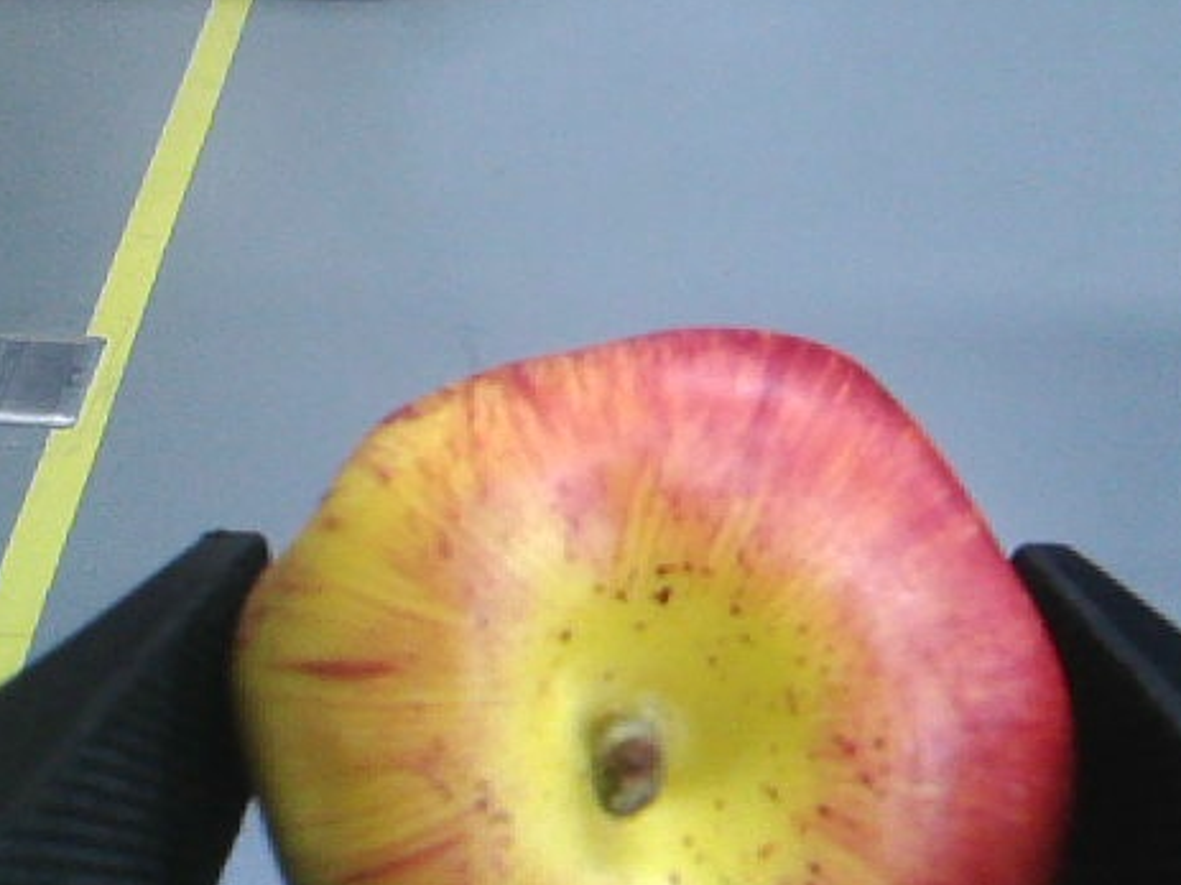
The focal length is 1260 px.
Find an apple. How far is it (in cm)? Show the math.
Location: (644, 659)
Opposite edges: (238, 647), (1052, 647)
Apparent size = 1052 - 238 = 814 px
Physical size: about 6.7 cm
Depth = focal length * physical size / apparent size = 1260 * 6.7 / 814 = 10.4 cm
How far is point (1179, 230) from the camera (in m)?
1.48
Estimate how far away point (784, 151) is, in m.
1.56
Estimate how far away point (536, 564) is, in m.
0.10
